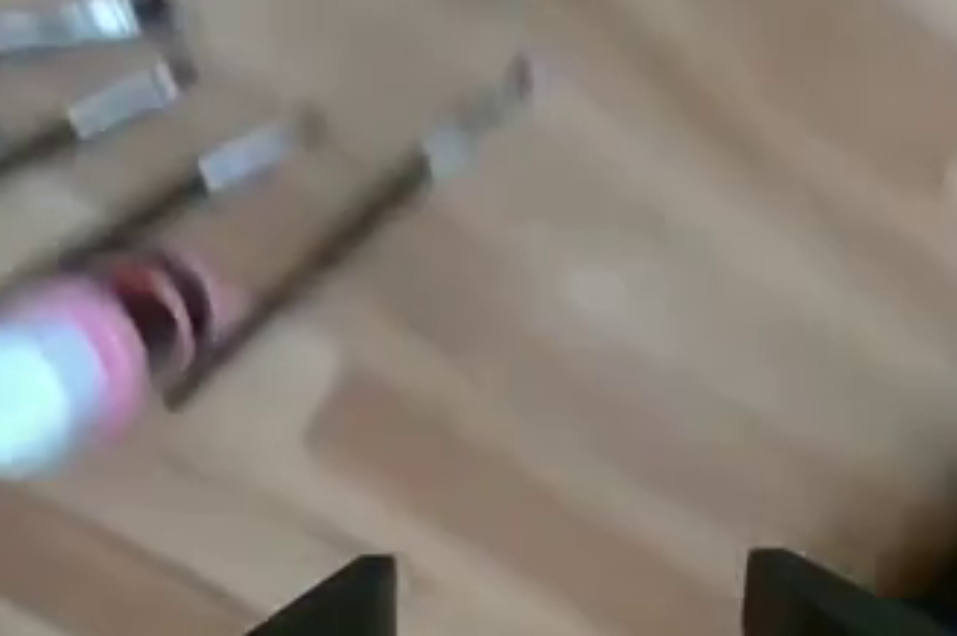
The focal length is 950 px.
Where is the brushes at (71,135) left-right relative to the gripper fingers, and how far in mm? Write numbers in words. one hundred thirty millimetres left
Could you estimate how far the brushes at (71,135) is from the camera in mm? Write numbers in words. two hundred sixty-two millimetres
